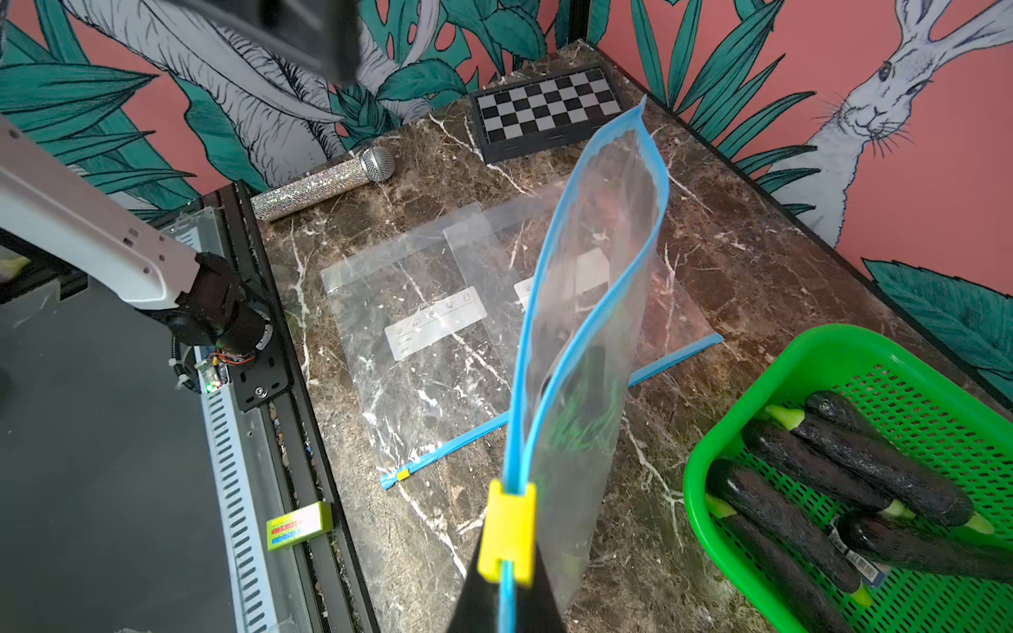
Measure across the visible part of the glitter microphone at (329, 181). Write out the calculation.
Real span ≈ 23.6 cm
Edges: (253, 209), (393, 158)
Span in the image = √((393 − 253)² + (209 − 158)²) = 149 px
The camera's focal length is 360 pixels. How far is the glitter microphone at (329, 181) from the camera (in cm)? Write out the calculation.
Depth = focal length × real span / span in the image = 360 × 23.6 / 149 = 57.0 cm
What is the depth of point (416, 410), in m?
0.45
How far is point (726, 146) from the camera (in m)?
0.58
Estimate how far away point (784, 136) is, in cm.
50.4
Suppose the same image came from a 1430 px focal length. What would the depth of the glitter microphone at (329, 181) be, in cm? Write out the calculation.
Depth = focal length × real span / span in the image = 1430 × 23.6 / 149 = 226.5 cm
